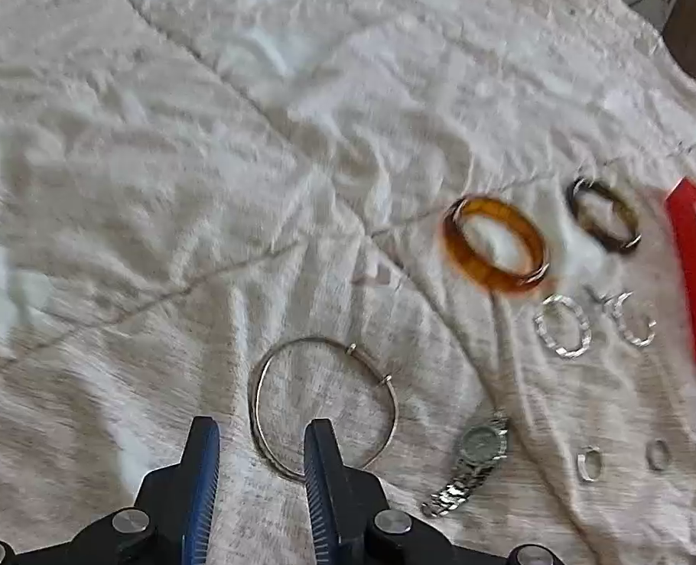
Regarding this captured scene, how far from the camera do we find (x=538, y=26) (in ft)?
2.18

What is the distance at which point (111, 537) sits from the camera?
0.208 ft

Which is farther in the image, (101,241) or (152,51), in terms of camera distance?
(152,51)

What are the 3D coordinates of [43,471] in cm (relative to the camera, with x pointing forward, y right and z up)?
(15.7, -12.6, -8.0)

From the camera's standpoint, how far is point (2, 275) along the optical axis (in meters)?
0.20

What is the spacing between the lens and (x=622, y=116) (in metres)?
0.51

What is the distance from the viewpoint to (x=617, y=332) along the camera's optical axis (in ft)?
0.90

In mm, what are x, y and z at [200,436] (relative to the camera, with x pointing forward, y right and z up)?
(102, -34, -36)

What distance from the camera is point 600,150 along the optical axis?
41.7cm

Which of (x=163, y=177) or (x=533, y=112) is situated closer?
(x=163, y=177)

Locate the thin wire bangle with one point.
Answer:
(322, 402)

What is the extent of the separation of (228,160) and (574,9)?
3.235 feet

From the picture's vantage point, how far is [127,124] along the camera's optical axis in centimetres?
28.2

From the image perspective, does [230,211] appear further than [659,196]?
No

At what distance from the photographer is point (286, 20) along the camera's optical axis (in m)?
0.43

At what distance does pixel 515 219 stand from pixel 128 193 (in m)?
0.25

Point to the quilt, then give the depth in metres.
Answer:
(96,134), 0.266 metres

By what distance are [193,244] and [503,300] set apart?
0.18 metres

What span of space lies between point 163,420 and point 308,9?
1.505 feet
